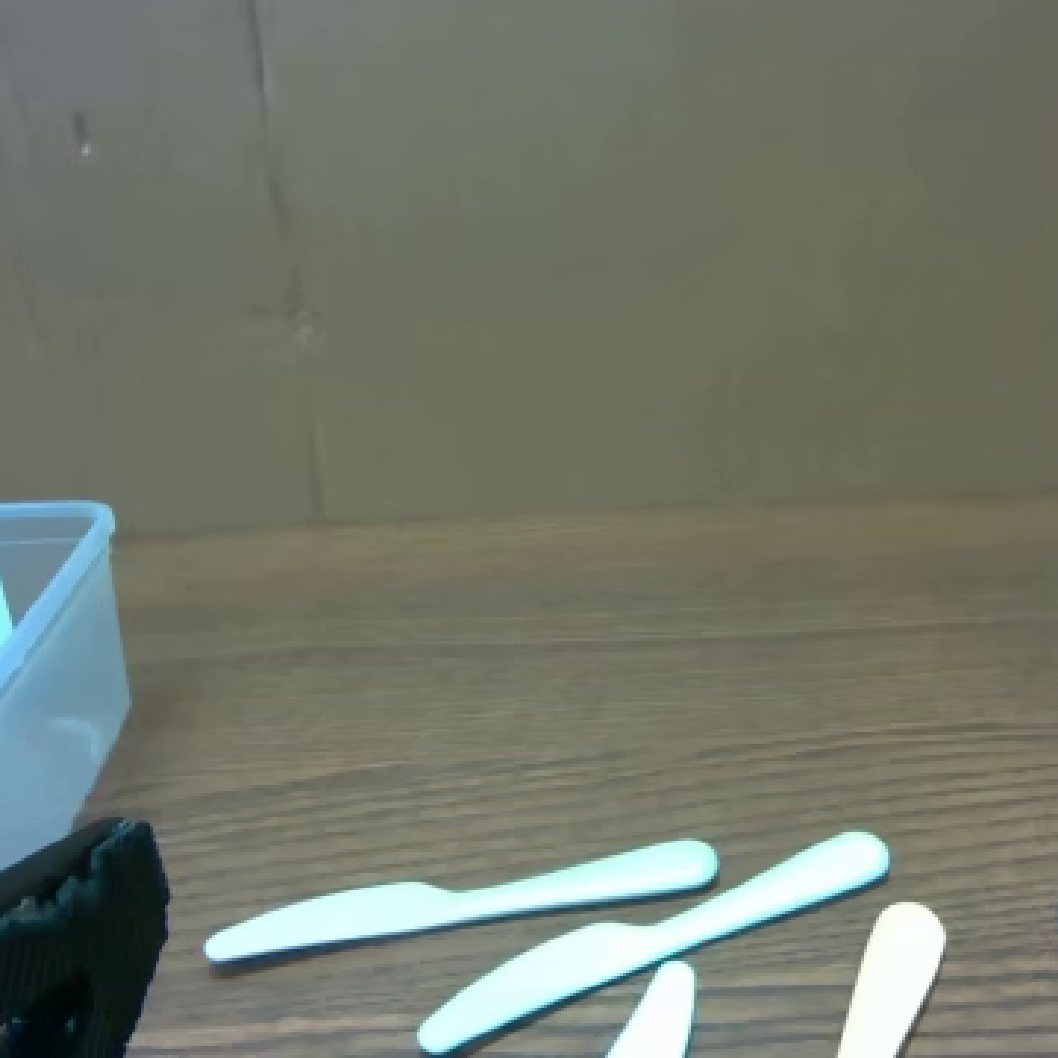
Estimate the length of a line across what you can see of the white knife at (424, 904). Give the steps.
Actual span ≈ 17.3 cm
Endpoints: (211, 937), (716, 860)
Span in the image = √((716 − 211)² + (937 − 860)²) = 511 px
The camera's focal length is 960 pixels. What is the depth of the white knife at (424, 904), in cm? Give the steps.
Distance = focal length × actual span / span in the image = 960 × 17.3 / 511 = 32.5 cm
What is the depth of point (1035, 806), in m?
0.374
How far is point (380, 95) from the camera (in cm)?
51.8
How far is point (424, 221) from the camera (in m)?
0.549
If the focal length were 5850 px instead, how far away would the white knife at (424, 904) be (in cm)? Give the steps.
Distance = focal length × actual span / span in the image = 5850 × 17.3 / 511 = 198.1 cm
